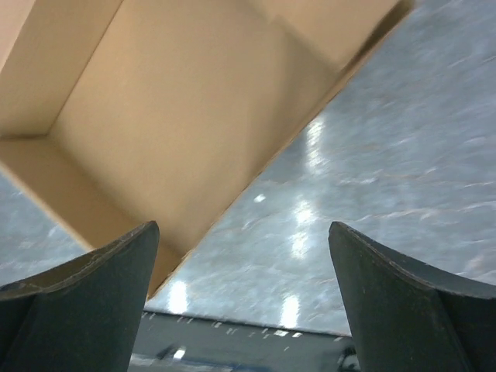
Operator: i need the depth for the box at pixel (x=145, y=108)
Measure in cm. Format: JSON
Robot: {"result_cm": 27.2}
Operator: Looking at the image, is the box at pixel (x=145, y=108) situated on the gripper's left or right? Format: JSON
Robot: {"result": "left"}
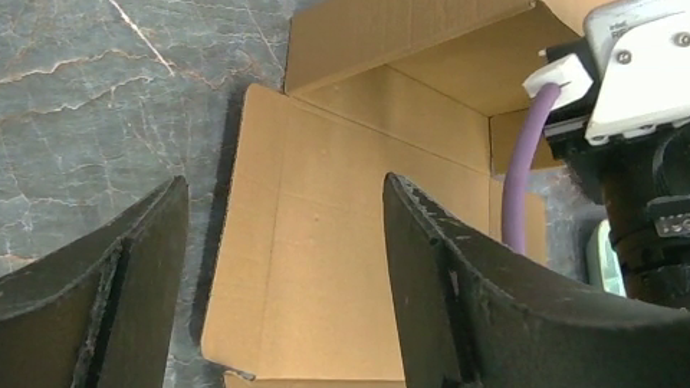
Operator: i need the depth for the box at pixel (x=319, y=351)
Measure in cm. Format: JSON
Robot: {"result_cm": 36.6}
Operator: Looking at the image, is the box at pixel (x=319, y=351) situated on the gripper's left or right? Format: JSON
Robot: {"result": "right"}
